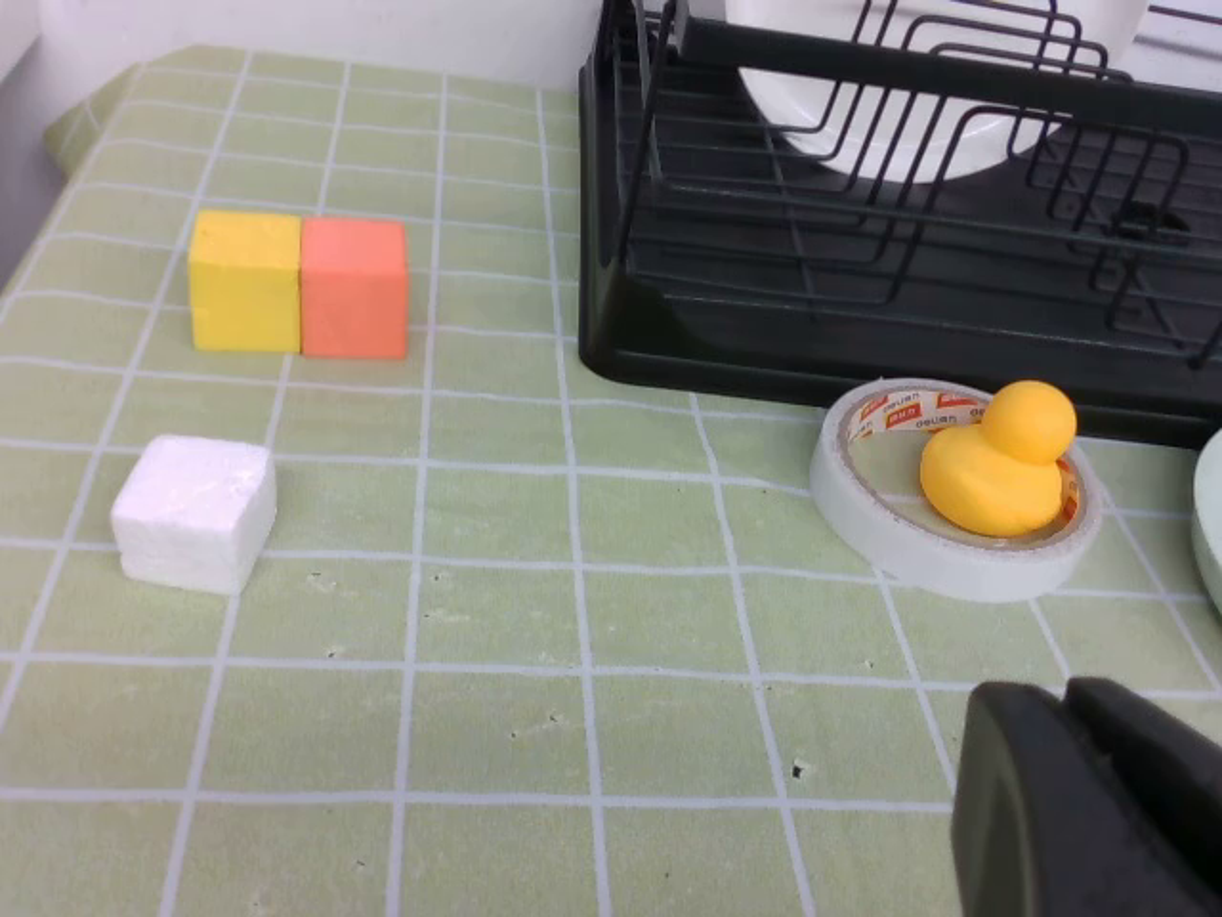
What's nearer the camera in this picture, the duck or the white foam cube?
white foam cube

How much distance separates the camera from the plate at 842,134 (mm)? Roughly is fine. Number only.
540

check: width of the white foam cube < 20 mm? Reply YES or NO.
NO.

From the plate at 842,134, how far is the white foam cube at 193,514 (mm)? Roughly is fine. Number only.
356

